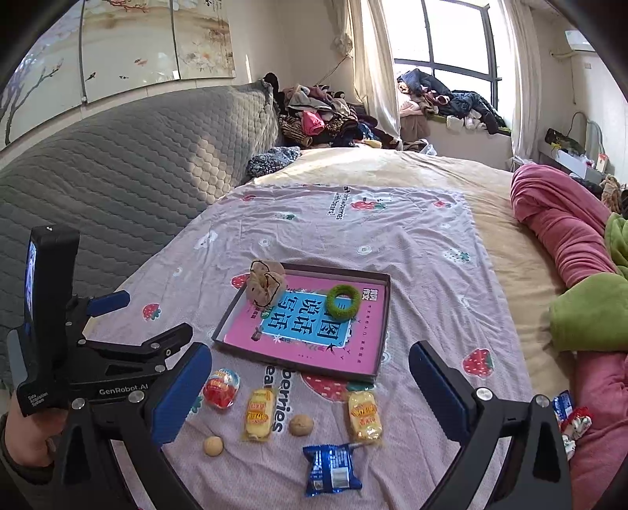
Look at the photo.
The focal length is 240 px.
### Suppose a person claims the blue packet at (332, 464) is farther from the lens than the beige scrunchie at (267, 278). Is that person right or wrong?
wrong

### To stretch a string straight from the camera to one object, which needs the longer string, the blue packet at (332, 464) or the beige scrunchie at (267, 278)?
the beige scrunchie

